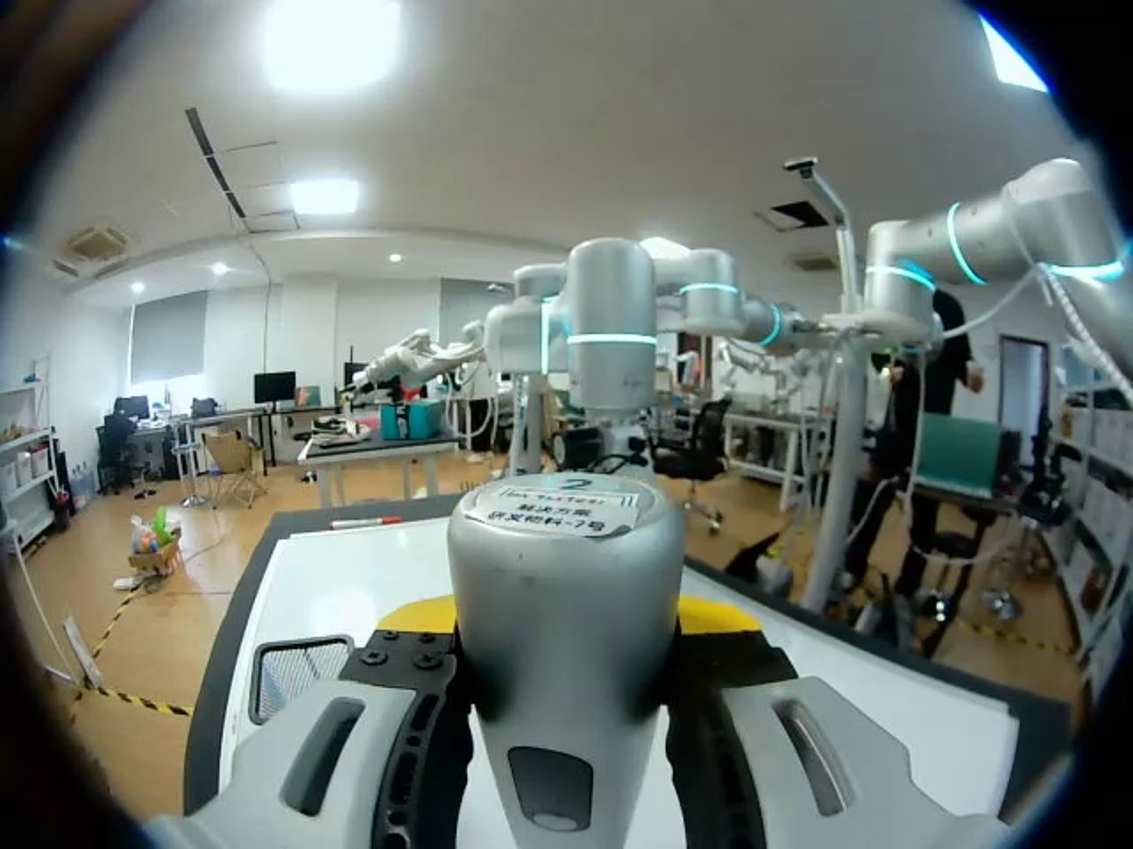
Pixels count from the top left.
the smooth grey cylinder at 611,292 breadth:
3.6 in
